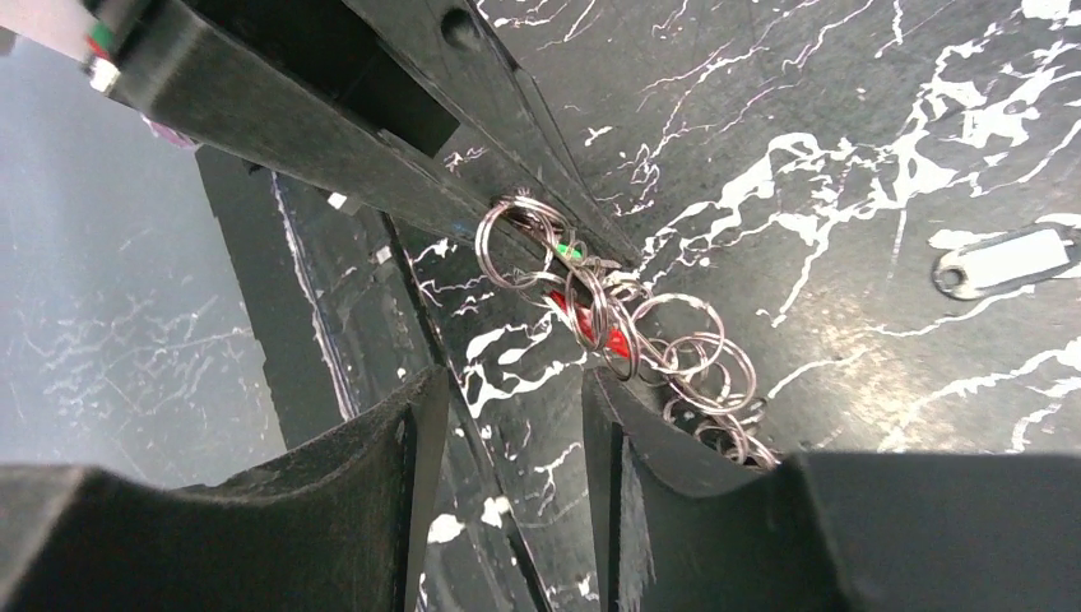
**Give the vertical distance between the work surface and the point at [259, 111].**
roughly 195 millimeters

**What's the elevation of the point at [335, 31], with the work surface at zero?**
roughly 180 millimeters

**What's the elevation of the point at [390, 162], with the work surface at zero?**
roughly 168 millimeters

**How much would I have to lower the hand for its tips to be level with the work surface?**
roughly 133 millimeters

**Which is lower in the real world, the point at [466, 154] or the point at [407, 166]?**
the point at [466, 154]

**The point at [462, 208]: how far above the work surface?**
roughly 152 millimeters

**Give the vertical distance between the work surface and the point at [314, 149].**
roughly 182 millimeters

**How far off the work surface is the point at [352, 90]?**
roughly 166 millimeters

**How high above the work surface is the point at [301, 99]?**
roughly 189 millimeters

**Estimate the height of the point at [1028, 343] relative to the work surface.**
roughly 0 millimeters

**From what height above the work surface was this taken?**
roughly 268 millimeters

